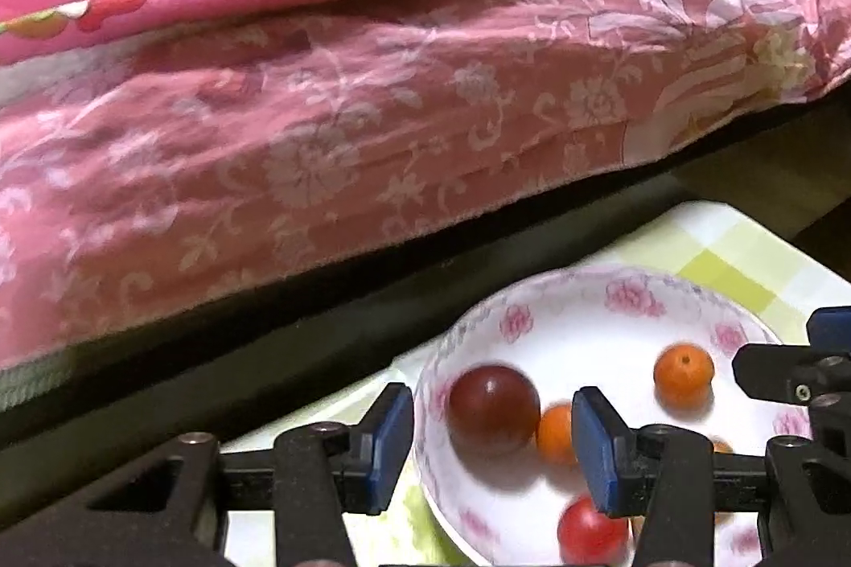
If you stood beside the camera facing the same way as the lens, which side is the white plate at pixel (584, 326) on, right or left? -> right
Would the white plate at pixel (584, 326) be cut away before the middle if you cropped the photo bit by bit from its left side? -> no
